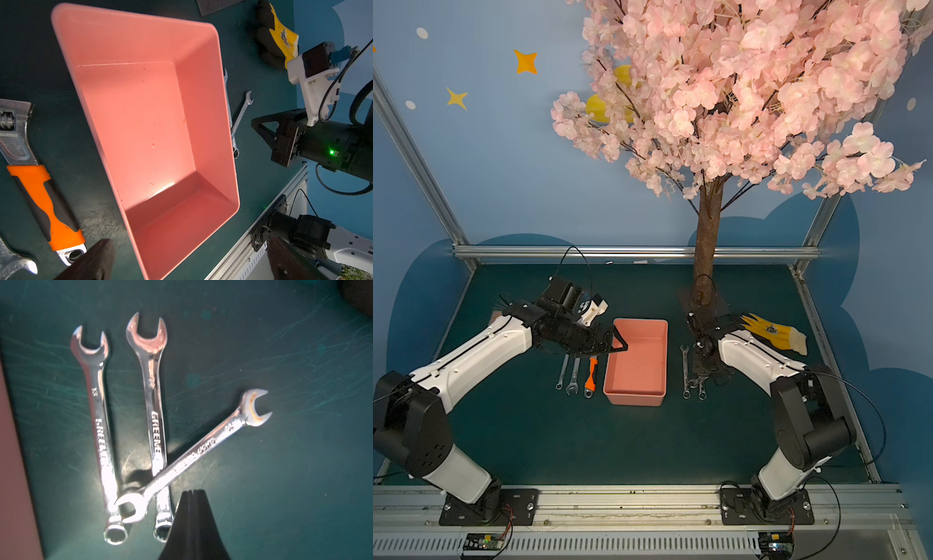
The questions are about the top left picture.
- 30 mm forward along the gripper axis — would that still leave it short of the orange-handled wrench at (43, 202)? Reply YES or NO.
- YES
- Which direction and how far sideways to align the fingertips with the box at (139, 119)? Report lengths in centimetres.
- left by 7.3 cm
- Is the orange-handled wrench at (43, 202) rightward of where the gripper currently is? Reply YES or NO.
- NO
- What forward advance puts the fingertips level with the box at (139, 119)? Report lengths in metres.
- roughly 0.148 m
